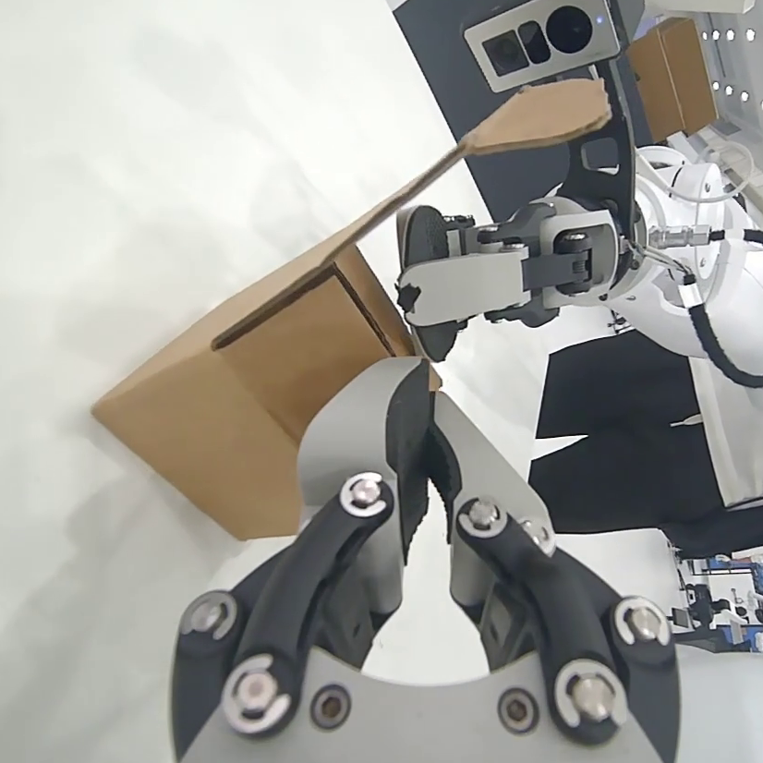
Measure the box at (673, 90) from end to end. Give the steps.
Actual size ≈ 22.2 cm
Opposite edges: (657, 24), (684, 132)
Apparent size = sqrt((684 - 657)^2 + (132 - 24)^2) = 111 px
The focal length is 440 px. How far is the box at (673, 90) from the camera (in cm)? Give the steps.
Distance from the camera = focal length * actual size / apparent size = 440 * 22.2 / 111 = 88.0 cm
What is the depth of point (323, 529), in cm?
7.8
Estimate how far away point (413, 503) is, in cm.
11.2
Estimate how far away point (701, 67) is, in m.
0.865
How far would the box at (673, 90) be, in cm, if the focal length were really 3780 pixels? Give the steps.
Distance from the camera = focal length * actual size / apparent size = 3780 * 22.2 / 111 = 756.0 cm
